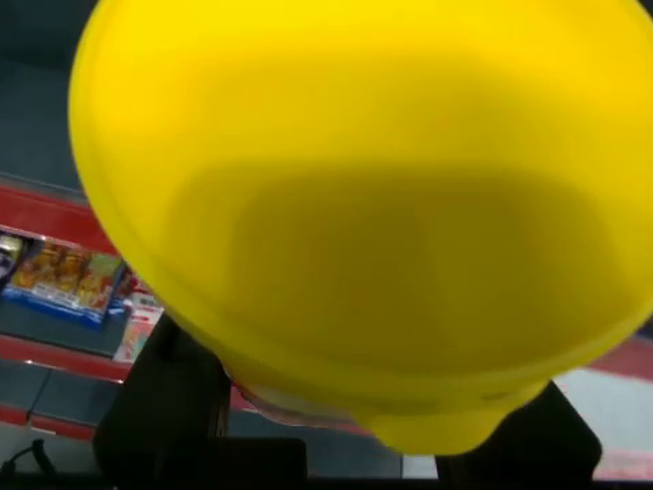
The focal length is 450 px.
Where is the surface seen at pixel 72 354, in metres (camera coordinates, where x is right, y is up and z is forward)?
(-0.404, -0.175, 0.671)

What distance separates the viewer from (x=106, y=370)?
26.94 inches

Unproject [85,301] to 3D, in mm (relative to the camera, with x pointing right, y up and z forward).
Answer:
(-390, -92, 683)

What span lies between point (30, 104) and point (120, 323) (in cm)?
41.6

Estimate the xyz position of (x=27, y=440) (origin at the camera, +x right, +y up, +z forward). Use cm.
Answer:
(-70.8, -46.4, 98.7)

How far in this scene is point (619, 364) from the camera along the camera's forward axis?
44.2 cm

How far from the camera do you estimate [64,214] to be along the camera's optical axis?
0.342 meters

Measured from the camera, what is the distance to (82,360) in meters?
0.674

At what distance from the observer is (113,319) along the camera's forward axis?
702 millimetres

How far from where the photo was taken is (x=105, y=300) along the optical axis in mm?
697

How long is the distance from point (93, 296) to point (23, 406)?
1.566 feet

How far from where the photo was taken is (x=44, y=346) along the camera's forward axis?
0.664 metres

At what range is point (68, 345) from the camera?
671 mm

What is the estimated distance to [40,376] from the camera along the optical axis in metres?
0.969

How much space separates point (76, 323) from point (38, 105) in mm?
415
